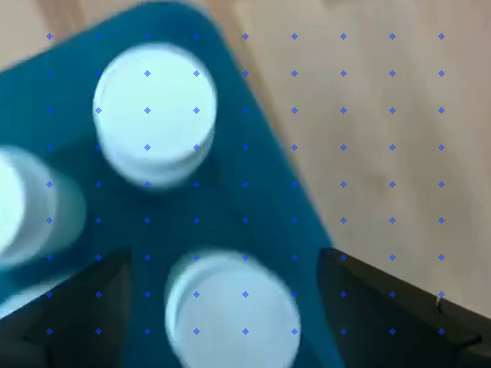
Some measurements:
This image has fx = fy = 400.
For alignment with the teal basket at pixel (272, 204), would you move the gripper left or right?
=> right
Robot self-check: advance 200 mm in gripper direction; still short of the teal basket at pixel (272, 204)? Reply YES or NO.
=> NO
